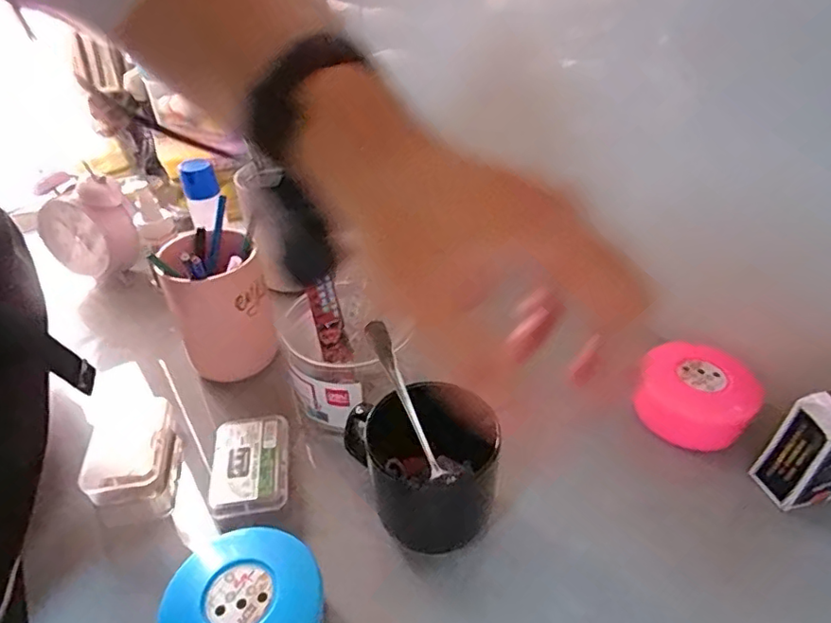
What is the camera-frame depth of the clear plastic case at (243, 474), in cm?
43.9
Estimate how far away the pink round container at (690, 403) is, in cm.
48.3
